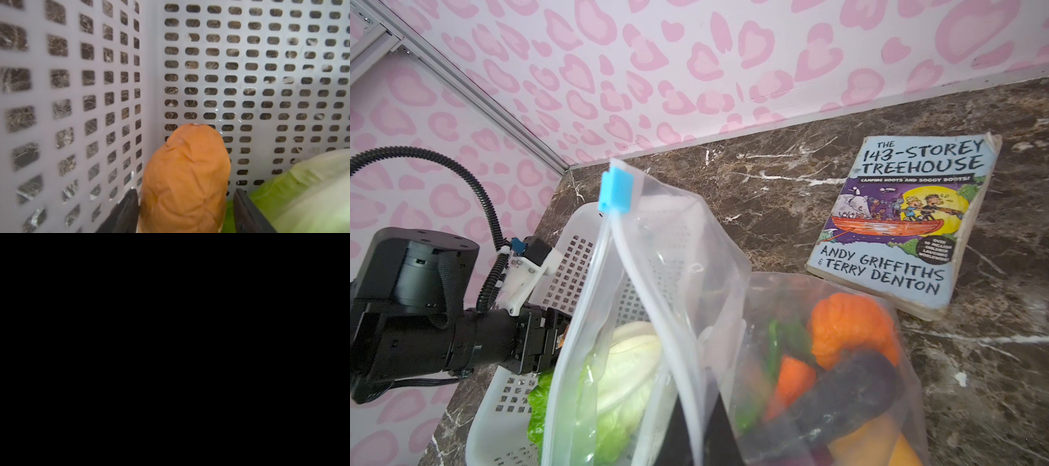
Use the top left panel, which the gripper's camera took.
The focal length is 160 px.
### Figure out the distance from the fingertips to the tan-orange potato at (185, 173).
0.021 m

